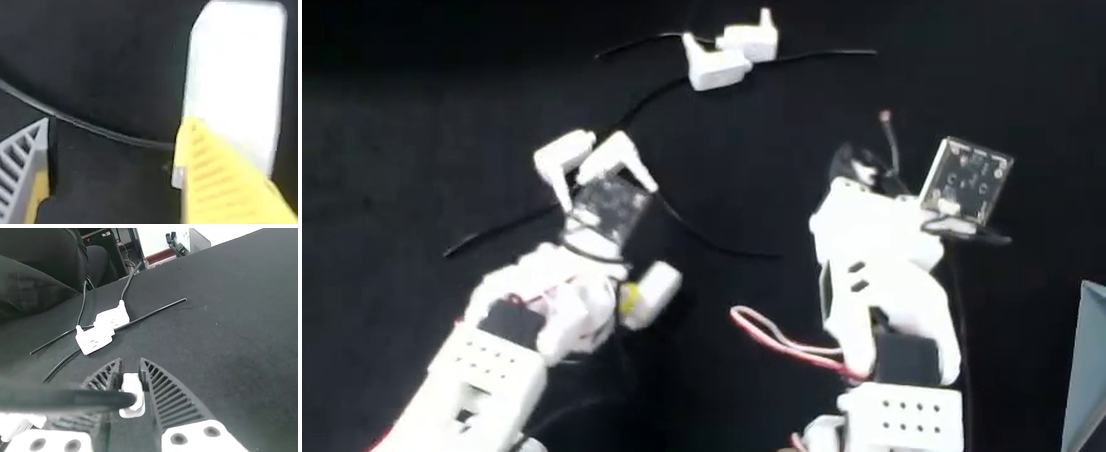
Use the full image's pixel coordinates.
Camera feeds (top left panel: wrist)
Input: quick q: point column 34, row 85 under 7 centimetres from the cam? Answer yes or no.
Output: No.
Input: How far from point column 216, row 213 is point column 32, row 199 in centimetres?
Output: 4.0
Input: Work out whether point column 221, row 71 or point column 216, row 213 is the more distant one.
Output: point column 221, row 71
